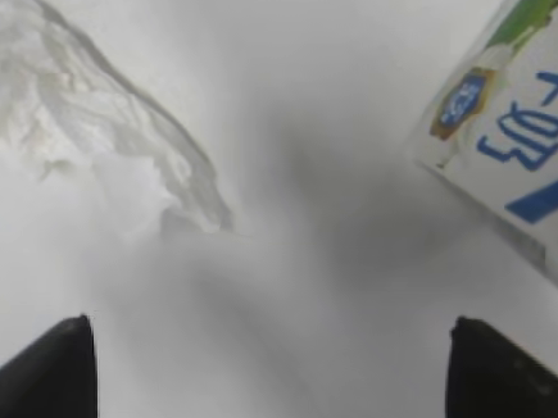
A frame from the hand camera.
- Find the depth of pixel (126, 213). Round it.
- 0.16 m
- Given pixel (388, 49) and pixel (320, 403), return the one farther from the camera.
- pixel (320, 403)
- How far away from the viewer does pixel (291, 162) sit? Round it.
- 0.19 m
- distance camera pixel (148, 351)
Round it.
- 0.20 m
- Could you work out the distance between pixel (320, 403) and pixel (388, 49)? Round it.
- 0.12 m
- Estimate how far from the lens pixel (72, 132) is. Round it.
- 0.16 m
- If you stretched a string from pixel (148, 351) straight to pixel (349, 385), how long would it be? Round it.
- 0.07 m
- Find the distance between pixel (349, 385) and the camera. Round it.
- 0.21 m
